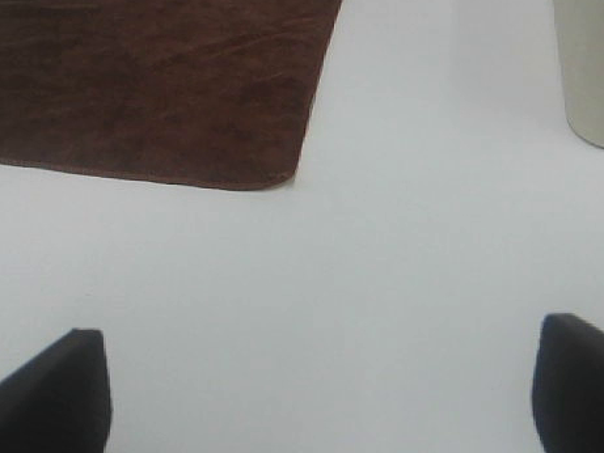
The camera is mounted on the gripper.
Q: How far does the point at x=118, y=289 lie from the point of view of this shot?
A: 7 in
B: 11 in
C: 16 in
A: C
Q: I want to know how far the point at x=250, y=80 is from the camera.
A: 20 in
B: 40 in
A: A
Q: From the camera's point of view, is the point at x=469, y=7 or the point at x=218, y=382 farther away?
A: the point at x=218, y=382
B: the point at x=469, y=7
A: B
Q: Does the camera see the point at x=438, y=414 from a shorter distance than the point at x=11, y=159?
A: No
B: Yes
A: B
